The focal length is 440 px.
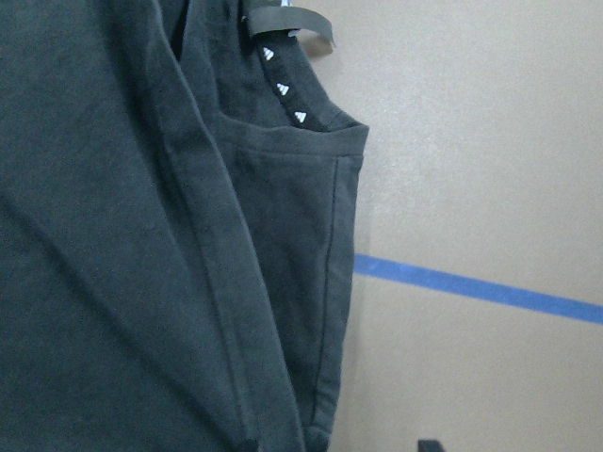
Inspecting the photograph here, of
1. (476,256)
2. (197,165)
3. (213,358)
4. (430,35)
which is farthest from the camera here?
(430,35)

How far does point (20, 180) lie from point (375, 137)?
0.172 meters

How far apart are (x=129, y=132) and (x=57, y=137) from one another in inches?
1.21

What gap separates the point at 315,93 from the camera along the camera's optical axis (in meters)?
0.229

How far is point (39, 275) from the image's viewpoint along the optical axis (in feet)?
0.588

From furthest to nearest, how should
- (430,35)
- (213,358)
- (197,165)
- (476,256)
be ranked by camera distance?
1. (430,35)
2. (476,256)
3. (197,165)
4. (213,358)

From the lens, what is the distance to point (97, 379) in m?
0.173

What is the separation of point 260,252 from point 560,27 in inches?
9.99

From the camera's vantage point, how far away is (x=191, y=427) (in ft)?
0.567

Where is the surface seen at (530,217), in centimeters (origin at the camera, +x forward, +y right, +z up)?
(24.0, 12.6, 0.4)

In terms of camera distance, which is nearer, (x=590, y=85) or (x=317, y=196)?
(x=317, y=196)

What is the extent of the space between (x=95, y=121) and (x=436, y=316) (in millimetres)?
186

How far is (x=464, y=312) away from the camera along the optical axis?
0.217m

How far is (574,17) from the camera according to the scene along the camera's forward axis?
293 mm

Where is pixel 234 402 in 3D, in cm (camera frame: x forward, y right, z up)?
(17.4, -2.7, -7.1)

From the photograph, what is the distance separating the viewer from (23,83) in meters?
0.201

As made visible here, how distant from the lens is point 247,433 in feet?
0.563

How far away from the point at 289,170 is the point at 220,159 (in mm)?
34

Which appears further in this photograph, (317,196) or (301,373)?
(317,196)

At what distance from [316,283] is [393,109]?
114mm

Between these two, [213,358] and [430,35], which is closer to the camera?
[213,358]

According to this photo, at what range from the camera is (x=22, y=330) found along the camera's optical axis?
0.566ft

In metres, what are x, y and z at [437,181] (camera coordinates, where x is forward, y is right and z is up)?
(0.238, 0.074, 0.024)
